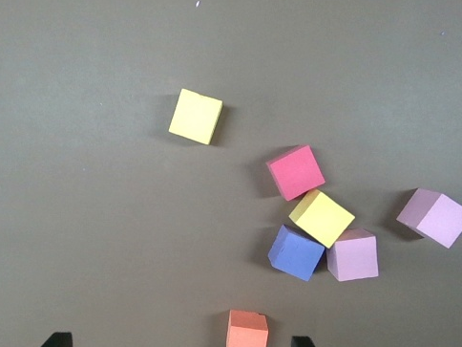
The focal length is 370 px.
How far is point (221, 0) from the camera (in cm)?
54.3
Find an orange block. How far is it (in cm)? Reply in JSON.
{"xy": [247, 326], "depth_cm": 58.7}
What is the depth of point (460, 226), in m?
0.53
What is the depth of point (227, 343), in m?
0.59
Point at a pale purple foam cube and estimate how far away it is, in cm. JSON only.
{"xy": [430, 213], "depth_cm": 52.6}
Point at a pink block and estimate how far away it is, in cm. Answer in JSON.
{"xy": [294, 170], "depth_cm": 52.8}
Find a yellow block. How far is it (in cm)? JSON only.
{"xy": [197, 111], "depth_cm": 51.8}
